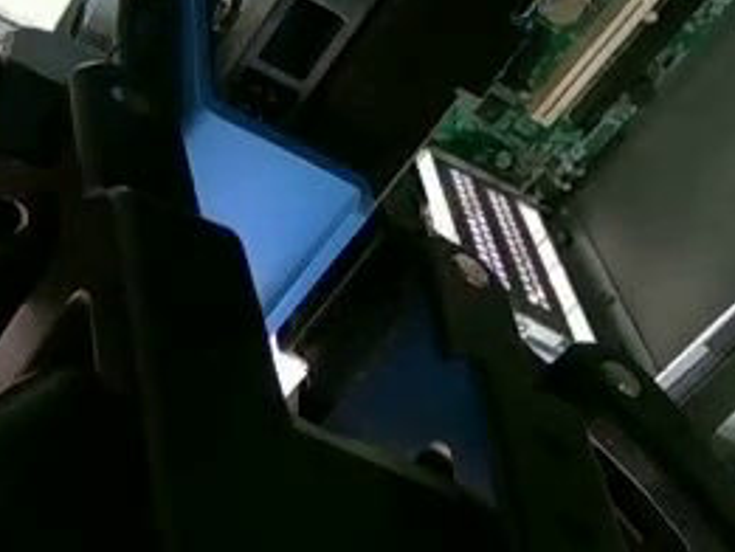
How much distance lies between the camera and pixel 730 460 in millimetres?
679

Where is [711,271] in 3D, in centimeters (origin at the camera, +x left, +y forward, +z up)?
(-11.6, 41.1, 0.3)

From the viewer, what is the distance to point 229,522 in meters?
0.07

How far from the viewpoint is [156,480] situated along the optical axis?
0.07 meters

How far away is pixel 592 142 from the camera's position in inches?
20.66

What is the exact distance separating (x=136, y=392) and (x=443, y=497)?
0.03 metres

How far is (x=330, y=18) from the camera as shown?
0.425 ft

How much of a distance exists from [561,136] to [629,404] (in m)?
0.41

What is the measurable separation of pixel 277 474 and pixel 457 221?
0.39 meters

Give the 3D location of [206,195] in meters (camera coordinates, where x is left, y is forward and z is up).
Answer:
(0.018, 0.127, 0.009)

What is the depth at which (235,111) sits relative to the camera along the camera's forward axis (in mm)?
128

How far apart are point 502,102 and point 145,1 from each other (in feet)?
1.23

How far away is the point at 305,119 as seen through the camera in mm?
134

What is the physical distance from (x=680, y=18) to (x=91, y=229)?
43.8cm

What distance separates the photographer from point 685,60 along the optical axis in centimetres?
50.5

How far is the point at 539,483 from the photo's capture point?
9.7 cm

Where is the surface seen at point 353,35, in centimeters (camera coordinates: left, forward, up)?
(0.2, 12.9, 2.8)

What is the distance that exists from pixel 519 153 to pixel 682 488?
41.3cm
